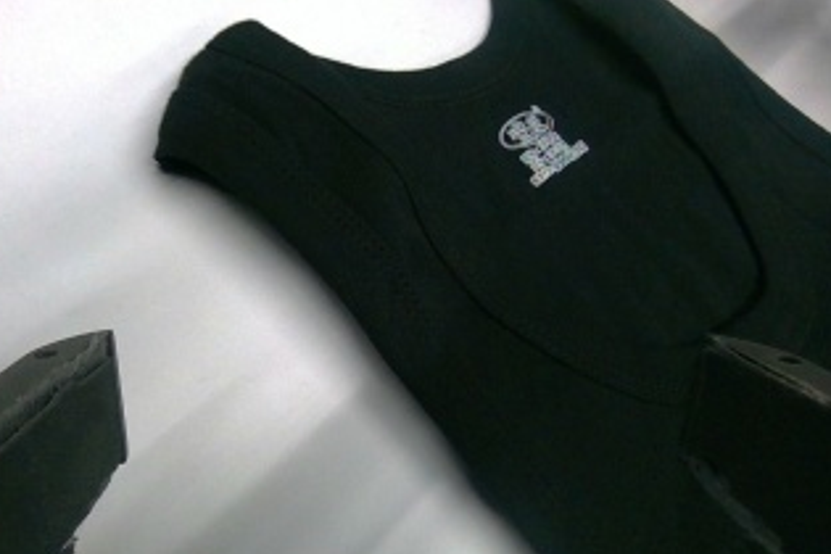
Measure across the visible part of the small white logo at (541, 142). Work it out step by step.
True size ≈ 2.3 cm
Edges: (519, 114), (563, 170)
Size in pixels = √((563 - 519)² + (170 - 114)²) = 71 px
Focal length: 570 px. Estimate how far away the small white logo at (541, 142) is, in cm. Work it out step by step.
Depth = focal length · true size / size in pixels = 570 · 2.3 / 71 = 18.5 cm
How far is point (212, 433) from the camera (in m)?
0.126
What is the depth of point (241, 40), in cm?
16.4
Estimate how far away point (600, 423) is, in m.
0.149
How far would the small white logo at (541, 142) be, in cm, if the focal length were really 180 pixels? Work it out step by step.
Depth = focal length · true size / size in pixels = 180 · 2.3 / 71 = 5.8 cm
